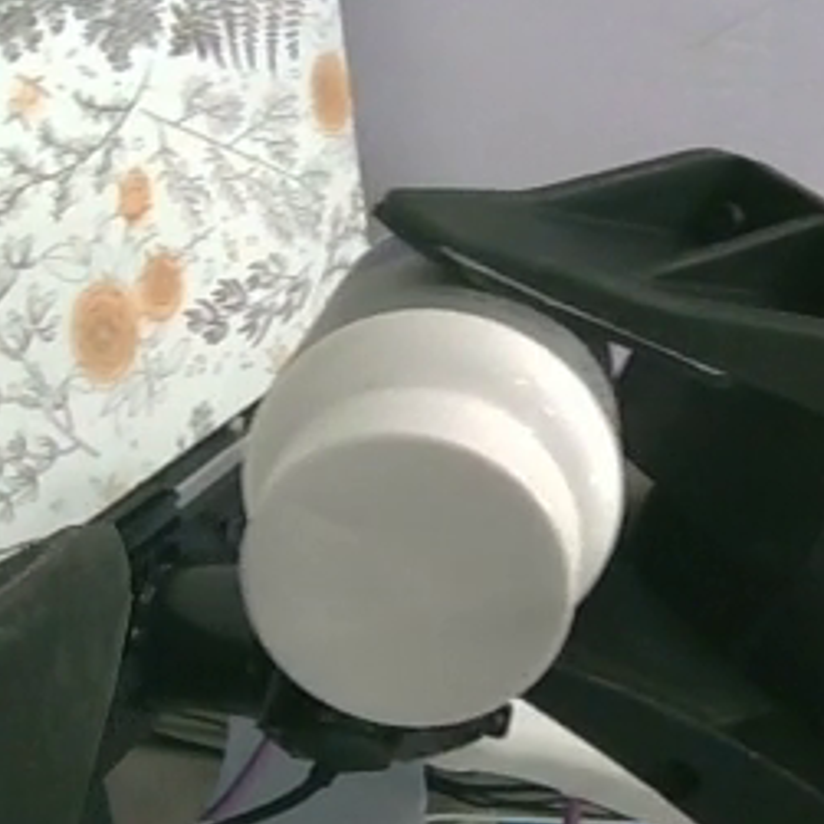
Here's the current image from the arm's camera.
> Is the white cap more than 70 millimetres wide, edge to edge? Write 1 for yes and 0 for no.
0
